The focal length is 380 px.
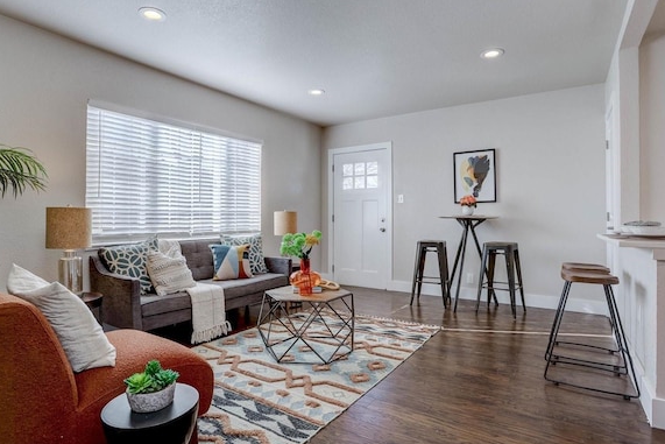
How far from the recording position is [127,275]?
3.13m

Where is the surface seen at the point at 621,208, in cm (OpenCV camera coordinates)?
(211, -10, 286)

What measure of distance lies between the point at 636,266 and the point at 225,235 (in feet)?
12.1

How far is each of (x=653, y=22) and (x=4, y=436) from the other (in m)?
4.03

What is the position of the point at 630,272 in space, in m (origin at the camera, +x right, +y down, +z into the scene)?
(2.06, 0.34, 2.71)

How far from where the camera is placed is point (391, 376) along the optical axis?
2556mm

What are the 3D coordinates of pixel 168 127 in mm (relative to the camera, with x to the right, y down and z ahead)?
(-1697, -975, 3893)

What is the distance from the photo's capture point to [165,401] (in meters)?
1.30

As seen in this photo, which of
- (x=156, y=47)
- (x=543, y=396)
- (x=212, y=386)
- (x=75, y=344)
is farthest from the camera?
(x=156, y=47)

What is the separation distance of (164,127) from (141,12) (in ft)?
4.45

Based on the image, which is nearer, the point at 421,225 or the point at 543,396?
the point at 543,396

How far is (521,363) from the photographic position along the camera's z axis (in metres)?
2.81

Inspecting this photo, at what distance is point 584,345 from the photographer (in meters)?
3.14

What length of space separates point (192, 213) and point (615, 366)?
390 centimetres

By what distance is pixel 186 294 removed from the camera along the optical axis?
10.5 feet

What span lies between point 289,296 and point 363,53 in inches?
86.4

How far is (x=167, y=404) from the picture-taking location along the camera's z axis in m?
1.31

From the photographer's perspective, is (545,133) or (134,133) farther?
(545,133)

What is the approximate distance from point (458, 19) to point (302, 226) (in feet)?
11.7

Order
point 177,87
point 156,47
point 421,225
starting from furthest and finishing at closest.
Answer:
point 421,225, point 177,87, point 156,47

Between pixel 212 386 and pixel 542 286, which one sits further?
pixel 542 286

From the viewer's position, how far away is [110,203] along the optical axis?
3.38 m

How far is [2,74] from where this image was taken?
2.70m
